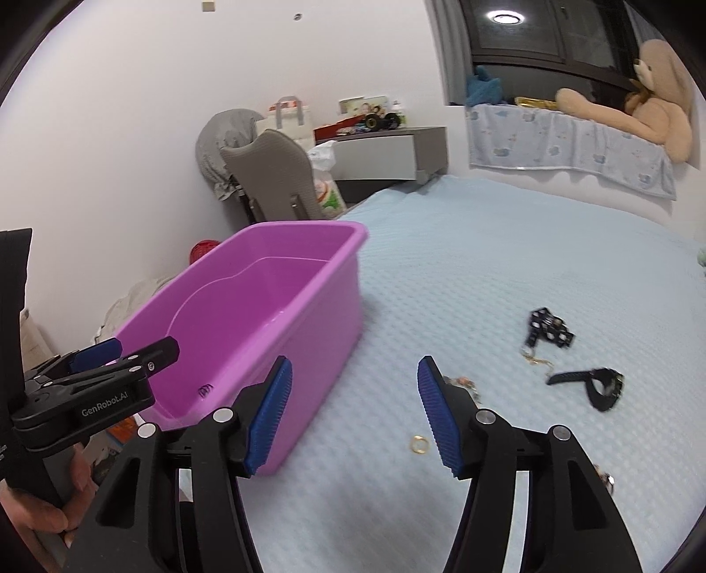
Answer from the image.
**Question:** What distance separates the spot at pixel <449, 243> from the camera (millimeters)?
**Answer:** 674 mm.

**Question:** What distance separates the spot at pixel <348, 363> from the camera (millimeters)?
**Answer:** 421 mm.

**Question:** What distance separates the spot at pixel <449, 166> from the camera (millimeters)?
**Answer:** 1216 mm.

